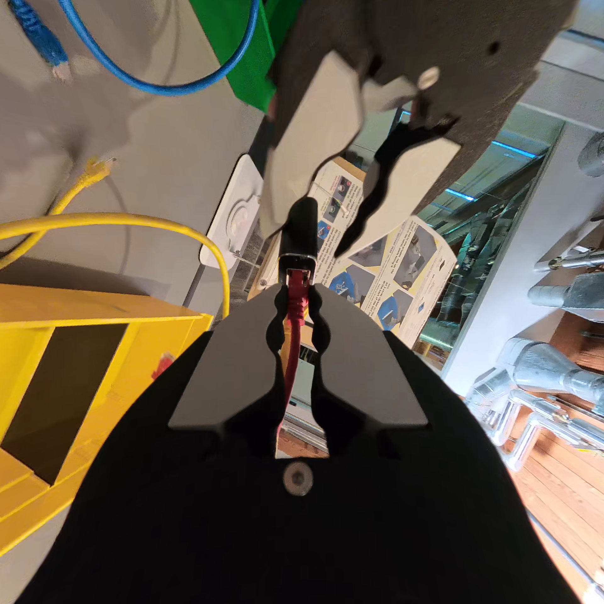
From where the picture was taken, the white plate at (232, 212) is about 51.1 centimetres away.
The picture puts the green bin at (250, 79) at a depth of 32.6 centimetres.
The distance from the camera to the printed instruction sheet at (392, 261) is 51.2 centimetres.
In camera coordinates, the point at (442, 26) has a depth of 8.7 centimetres.
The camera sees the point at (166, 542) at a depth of 4.2 centimetres.
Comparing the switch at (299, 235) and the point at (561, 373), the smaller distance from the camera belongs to the switch at (299, 235).
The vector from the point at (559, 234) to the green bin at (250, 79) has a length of 346.5 centimetres.
